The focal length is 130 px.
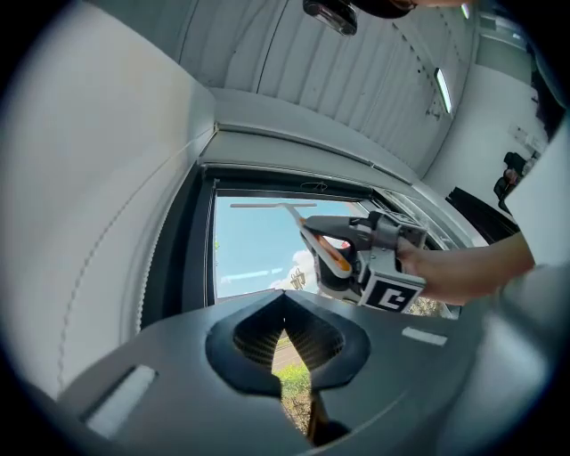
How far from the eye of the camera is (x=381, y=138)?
150.7 cm

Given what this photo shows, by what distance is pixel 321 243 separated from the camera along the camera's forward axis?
0.188 meters

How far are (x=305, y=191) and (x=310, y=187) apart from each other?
0.031 m

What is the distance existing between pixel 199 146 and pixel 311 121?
3.585ft

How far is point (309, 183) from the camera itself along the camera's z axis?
0.468 metres

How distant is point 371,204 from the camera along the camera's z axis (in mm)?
644

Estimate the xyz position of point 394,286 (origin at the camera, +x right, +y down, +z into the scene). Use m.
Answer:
(0.109, 0.061, 0.103)

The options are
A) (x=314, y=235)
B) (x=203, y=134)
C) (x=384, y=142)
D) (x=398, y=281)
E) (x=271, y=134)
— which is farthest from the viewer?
(x=384, y=142)

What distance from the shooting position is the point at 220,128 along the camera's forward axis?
743 millimetres

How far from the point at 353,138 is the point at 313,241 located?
1638 millimetres

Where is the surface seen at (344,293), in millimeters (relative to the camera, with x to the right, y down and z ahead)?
(78, 89, 155)

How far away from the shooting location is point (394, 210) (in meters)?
0.561

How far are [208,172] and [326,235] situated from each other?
1.146ft

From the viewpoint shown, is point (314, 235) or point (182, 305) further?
point (314, 235)

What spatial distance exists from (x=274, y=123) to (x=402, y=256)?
1.149 metres

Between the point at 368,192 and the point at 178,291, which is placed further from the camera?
the point at 368,192

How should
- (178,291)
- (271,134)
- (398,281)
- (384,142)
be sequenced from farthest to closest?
(384,142)
(271,134)
(178,291)
(398,281)

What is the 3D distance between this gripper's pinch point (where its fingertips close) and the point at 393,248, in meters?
0.126

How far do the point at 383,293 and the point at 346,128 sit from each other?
169.5cm

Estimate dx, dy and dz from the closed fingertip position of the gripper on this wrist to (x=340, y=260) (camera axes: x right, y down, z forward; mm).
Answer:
(66, -7, 55)

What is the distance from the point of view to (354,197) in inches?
23.25

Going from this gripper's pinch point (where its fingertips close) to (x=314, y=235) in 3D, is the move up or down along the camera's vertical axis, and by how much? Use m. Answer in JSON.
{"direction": "up", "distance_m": 0.038}

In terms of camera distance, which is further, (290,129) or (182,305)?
(290,129)

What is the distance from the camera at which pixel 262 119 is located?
0.852 metres

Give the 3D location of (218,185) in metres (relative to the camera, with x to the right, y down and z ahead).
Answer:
(-0.184, -0.111, 0.346)

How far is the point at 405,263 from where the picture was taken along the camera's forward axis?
0.126 meters

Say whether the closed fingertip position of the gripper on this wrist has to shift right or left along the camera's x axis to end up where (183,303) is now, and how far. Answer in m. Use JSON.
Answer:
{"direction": "left", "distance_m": 0.129}
